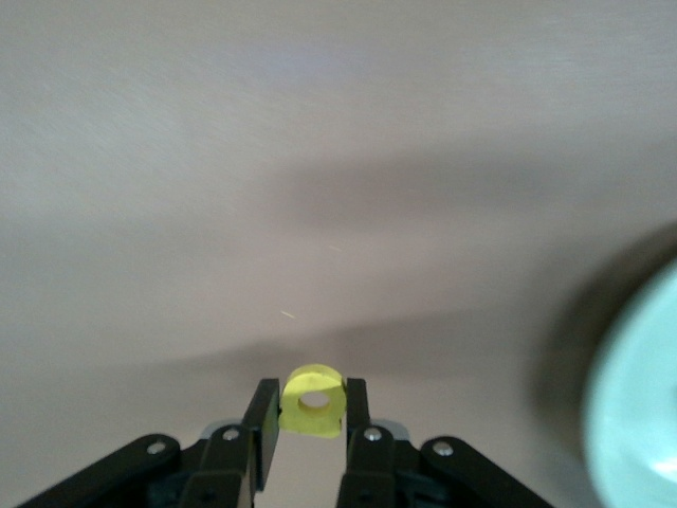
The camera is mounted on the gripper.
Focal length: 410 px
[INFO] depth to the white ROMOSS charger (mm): Not found.
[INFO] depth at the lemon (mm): Not found.
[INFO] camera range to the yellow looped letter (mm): 157
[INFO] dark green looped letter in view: No.
